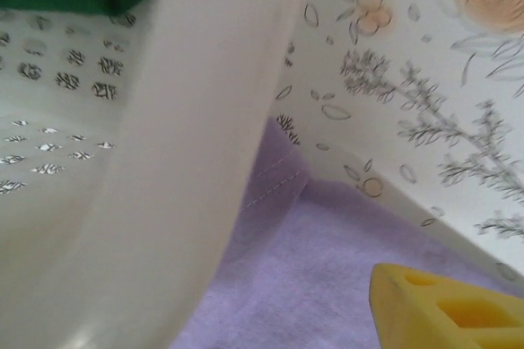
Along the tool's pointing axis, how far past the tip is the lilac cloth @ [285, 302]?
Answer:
Close to 0.027 meters.
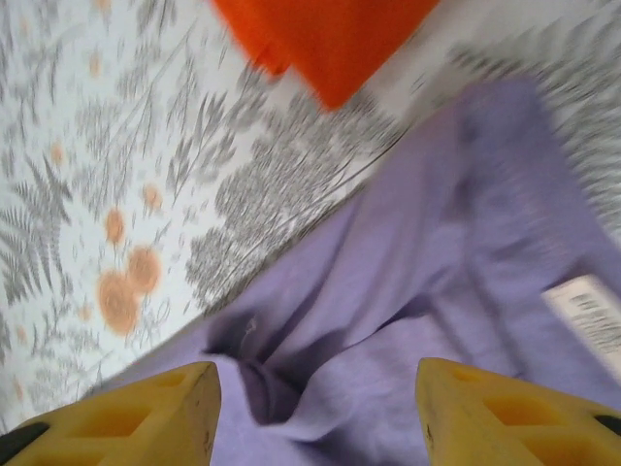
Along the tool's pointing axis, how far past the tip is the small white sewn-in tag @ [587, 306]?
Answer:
Close to 0.041 meters.
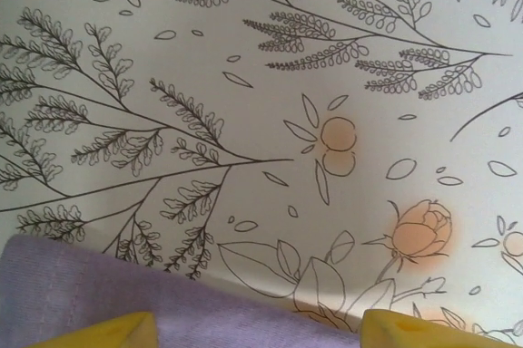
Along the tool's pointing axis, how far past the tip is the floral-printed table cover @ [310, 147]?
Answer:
Close to 0.030 meters.
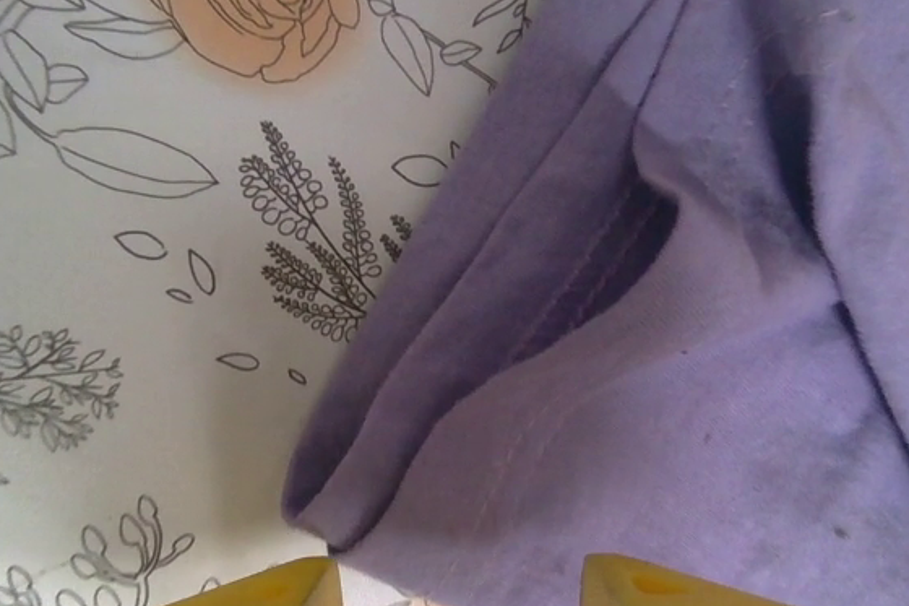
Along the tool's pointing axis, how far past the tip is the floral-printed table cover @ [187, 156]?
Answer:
Close to 0.022 meters.
